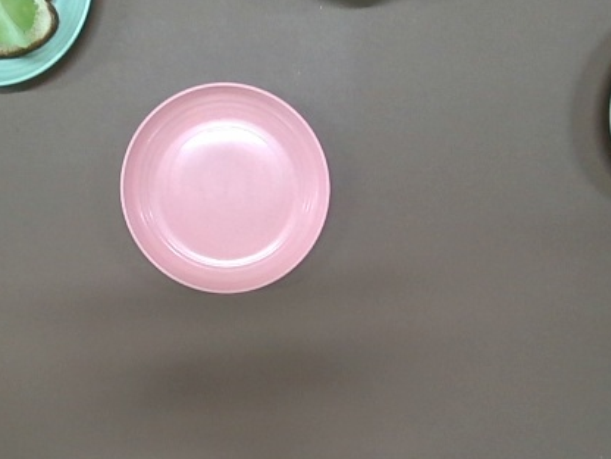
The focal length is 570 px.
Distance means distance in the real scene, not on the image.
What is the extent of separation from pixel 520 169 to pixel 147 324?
40.6 centimetres

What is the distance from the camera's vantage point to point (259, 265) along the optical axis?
22.02 inches

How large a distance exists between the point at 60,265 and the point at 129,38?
0.755ft

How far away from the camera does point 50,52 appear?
0.52m

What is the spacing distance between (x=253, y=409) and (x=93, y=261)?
23.0 centimetres

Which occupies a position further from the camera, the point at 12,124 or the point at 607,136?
the point at 607,136

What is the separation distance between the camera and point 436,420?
61.8 centimetres

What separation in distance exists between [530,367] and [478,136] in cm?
25.1

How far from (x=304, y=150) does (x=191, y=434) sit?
0.32 meters

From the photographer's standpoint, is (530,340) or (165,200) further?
(530,340)

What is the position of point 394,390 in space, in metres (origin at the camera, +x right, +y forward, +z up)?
(0.094, 0.608, -0.173)

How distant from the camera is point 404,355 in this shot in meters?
0.60

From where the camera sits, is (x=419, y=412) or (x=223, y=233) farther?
(x=419, y=412)

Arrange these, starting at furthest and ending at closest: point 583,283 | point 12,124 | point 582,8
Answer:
point 583,283
point 582,8
point 12,124

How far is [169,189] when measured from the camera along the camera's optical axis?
1.800 feet

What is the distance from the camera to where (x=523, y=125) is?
58.6cm

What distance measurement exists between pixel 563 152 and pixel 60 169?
19.45 inches

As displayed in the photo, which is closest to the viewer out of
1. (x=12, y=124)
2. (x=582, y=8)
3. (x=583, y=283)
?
(x=12, y=124)

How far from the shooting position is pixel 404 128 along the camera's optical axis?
0.57m

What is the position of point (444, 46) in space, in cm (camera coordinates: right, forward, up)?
(12.9, 56.8, 17.1)

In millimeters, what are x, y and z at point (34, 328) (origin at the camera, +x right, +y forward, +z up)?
(-281, 558, -102)

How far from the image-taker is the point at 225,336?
1.910ft

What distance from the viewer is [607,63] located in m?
0.59
